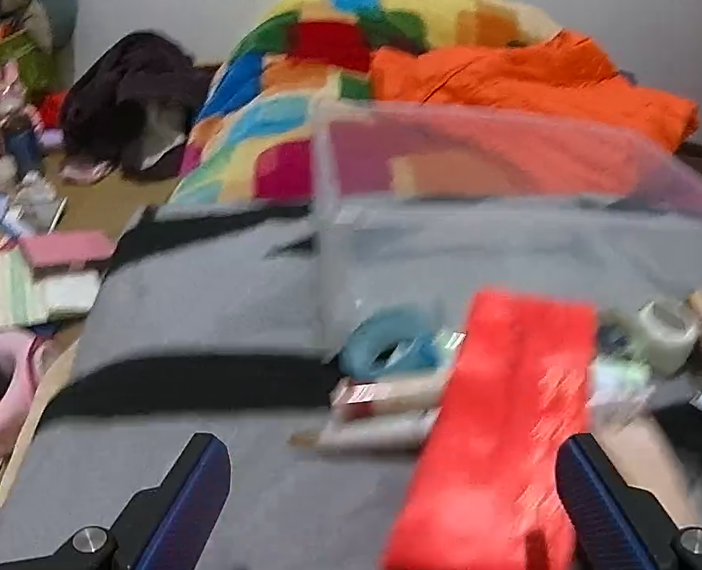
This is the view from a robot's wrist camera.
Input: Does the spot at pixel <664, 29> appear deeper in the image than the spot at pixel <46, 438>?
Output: Yes.
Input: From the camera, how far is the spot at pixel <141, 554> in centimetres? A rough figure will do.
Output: Around 6 centimeters.
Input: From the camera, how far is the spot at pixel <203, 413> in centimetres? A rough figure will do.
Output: Around 20 centimeters.
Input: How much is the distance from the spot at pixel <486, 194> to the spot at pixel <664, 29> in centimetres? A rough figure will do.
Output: Around 202 centimeters.
